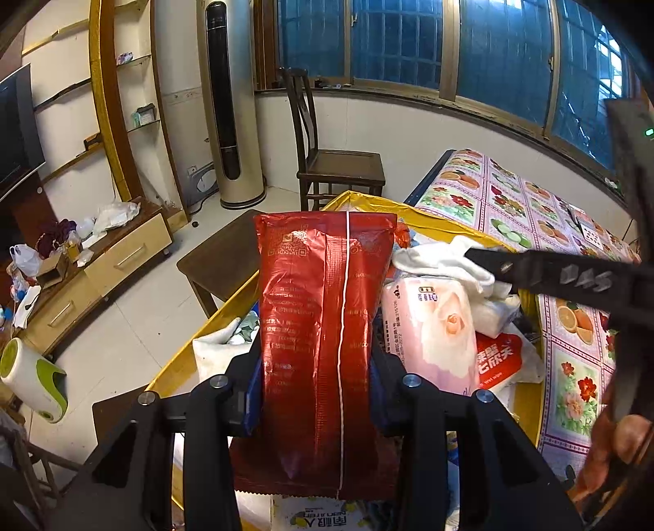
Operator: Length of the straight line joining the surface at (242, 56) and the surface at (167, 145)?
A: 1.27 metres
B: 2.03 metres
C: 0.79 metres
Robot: C
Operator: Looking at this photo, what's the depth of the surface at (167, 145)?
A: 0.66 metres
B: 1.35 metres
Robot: B
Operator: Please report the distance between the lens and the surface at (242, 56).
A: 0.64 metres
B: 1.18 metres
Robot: B
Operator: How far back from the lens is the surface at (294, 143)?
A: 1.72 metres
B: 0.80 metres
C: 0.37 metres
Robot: A
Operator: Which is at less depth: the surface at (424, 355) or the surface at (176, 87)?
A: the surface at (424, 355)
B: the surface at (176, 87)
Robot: A
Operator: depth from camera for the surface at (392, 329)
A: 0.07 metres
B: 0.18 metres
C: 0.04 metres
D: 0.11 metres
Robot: D
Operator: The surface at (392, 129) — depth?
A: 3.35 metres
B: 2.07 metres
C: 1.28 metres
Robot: C
